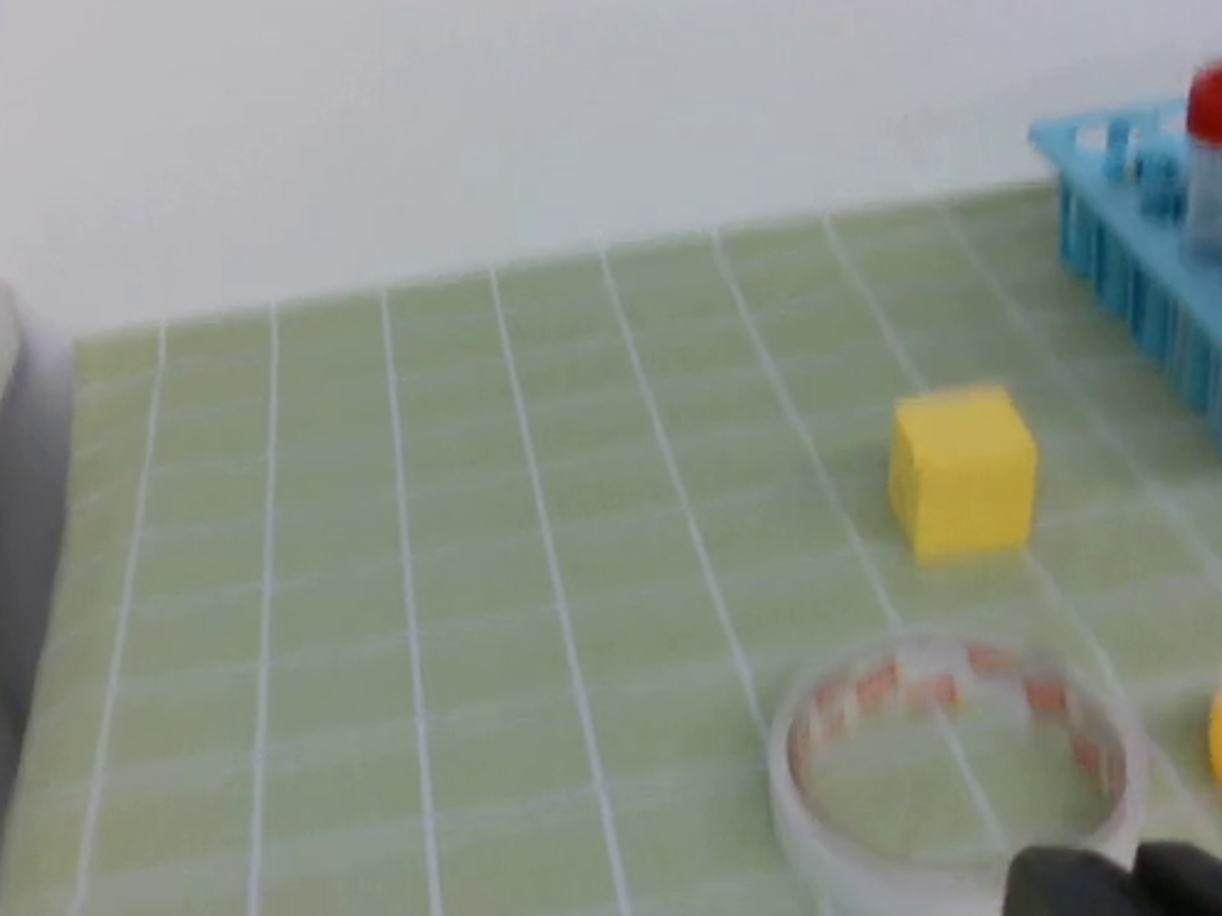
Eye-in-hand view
The width across the cube at 964,455 works out to 49 mm.
The depth of the tape roll at 919,672 is 446 mm.
